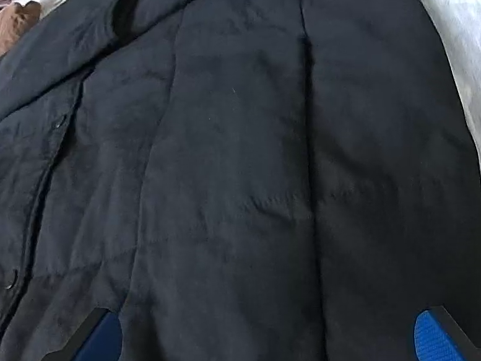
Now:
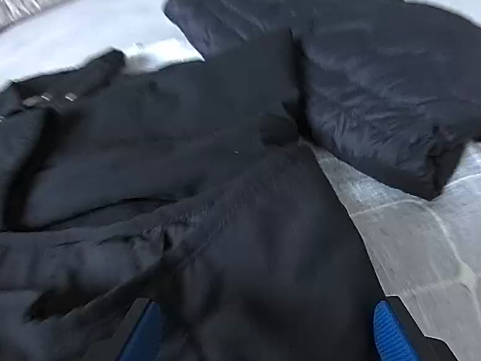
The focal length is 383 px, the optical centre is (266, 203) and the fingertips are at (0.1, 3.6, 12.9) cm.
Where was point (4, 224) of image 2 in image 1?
[115, 35]
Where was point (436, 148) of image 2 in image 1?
out of view
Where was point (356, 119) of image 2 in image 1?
out of view
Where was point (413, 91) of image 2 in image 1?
out of view
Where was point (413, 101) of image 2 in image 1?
out of view
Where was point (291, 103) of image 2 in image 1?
out of view
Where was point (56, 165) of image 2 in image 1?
out of view
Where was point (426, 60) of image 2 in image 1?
out of view
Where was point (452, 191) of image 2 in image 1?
out of view
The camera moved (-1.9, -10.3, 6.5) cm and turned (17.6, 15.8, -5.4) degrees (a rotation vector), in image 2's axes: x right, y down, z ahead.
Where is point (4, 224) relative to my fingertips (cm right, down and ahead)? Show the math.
Match in image 1: (115, 35)
Lens distortion: too large to triangulate
Depth ≈ 24.7 cm
Right of the camera ≈ -20.5 cm
Down from the camera ≈ 1.7 cm
Offset = (right, down, depth) − fingertips = (-20.5, 1.7, 24.7) − (0.1, 3.6, 12.9) = (-20.6, -1.9, 11.8) cm
Would closing now pinch that exact spot? no
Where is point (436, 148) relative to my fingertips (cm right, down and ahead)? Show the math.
Match in image 1: out of view, so can't triangulate
Depth ≈ 23.4 cm
Right of the camera ≈ 11.2 cm
Down from the camera ≈ -3.6 cm
Offset = (right, down, depth) − fingertips = (11.2, -3.6, 23.4) − (0.1, 3.6, 12.9) = (11.1, -7.2, 10.5) cm
Would closing now pinch that exact spot? no
